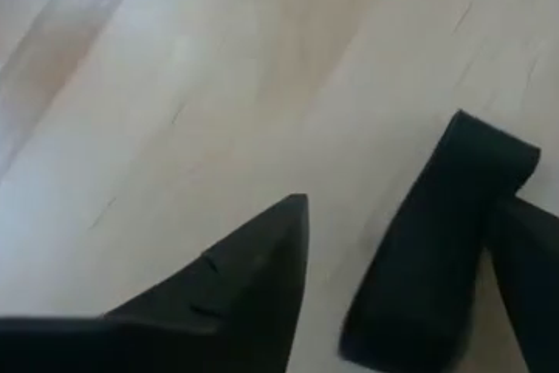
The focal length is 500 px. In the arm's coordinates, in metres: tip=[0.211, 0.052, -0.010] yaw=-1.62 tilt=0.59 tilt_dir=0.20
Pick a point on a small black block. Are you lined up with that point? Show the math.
Small black block: pixel (404, 333)
Where the gripper would land: (402, 211)
Offset right in the picture ≈ 0.001 m
Offset up in the picture ≈ -0.023 m
Picture right, in the arm's axes = (cos(yaw), sin(yaw)) = (cos(-1.62), sin(-1.62)) = (-0.049, -0.999)
Picture up, in the arm's axes = (-sin(yaw), cos(yaw)) = (0.999, -0.049)
Move = offset right · picture right + offset up · picture up = 0.001 · (-0.049, -0.999) + (-0.023) · (0.999, -0.049) = (-0.023, 0.000) m
New position = tip + move = (0.211, 0.052) + (-0.023, 0.000) = (0.188, 0.052) m
Distance to move = √((-0.023)² + 0.000²) = 0.023 m
Lined up (within 0.02 m)? 0.023 ≥ 0.02, so no
